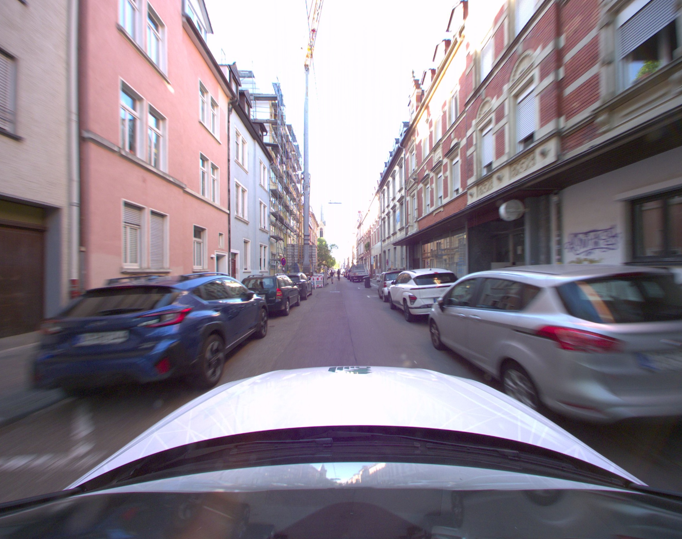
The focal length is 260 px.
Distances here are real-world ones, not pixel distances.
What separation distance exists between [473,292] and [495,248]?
16.4 m

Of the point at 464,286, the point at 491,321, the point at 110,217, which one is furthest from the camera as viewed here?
the point at 110,217

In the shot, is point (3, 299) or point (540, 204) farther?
point (540, 204)

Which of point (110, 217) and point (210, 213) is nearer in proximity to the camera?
point (110, 217)

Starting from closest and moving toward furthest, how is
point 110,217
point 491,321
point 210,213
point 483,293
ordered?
point 491,321 < point 483,293 < point 110,217 < point 210,213

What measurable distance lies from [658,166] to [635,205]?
951 mm

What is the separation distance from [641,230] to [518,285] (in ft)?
15.8

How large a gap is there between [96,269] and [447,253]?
14304 millimetres

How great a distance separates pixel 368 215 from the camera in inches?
1893

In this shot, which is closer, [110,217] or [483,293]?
[483,293]

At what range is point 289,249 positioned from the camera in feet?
92.4

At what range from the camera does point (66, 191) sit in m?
6.03

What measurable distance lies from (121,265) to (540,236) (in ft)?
38.4

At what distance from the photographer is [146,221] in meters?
8.32

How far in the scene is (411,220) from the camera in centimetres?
2021

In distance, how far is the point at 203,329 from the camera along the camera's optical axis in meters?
3.37

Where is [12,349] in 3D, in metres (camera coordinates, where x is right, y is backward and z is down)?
(-6.26, -5.09, 1.50)

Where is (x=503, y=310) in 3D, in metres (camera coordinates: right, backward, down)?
(1.89, -2.98, 0.47)

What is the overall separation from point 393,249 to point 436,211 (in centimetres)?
1228

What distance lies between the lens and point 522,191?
6706 mm

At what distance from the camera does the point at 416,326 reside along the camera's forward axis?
23.9ft

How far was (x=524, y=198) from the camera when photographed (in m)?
7.26

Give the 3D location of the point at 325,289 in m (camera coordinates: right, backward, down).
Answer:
(-1.24, -20.75, 1.60)
